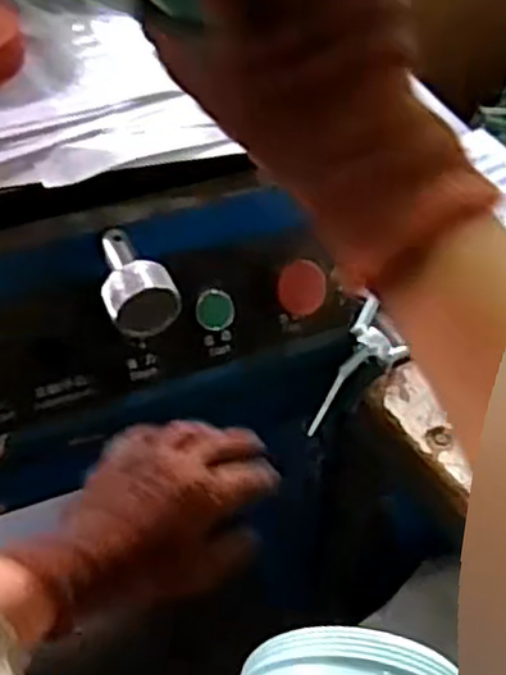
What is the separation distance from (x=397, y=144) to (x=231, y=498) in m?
0.21

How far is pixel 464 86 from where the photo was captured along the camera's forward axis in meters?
1.44

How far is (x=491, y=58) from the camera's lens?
1438mm

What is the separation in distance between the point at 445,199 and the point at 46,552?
0.765ft

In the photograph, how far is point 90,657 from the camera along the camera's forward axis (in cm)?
104.2

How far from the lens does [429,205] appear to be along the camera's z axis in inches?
9.97

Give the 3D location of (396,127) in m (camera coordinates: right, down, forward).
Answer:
(0.046, -0.066, 0.284)

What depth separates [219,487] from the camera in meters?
0.42

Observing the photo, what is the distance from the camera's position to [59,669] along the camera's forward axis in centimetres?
101.4

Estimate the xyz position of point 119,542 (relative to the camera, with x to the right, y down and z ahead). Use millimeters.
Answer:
(-63, 97, 379)

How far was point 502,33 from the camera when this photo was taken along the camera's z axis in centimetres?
141.0

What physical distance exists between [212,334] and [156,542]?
250 millimetres

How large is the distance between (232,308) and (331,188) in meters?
0.33

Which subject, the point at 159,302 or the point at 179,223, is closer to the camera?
the point at 159,302

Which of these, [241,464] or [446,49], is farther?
[446,49]

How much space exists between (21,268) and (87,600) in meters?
0.27

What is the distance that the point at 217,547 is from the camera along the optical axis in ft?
1.48

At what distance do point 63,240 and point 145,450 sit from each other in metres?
0.20

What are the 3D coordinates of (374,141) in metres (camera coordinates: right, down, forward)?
(0.039, -0.062, 0.287)

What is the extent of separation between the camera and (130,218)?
0.57 m

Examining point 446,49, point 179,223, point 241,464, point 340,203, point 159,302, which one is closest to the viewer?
point 340,203

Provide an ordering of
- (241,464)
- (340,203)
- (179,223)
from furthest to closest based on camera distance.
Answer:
(179,223)
(241,464)
(340,203)
